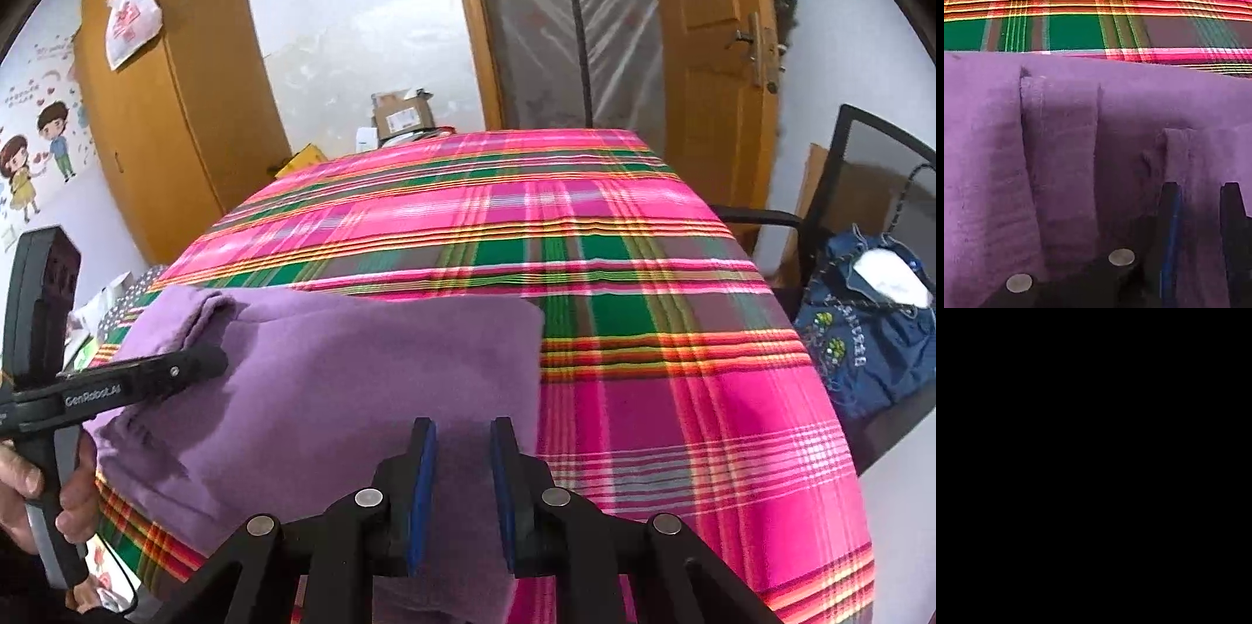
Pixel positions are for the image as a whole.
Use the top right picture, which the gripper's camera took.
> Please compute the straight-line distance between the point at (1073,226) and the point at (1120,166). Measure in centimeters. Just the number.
3.5
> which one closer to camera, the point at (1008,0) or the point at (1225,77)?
point at (1225,77)
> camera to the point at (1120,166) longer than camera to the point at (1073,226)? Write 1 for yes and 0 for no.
1
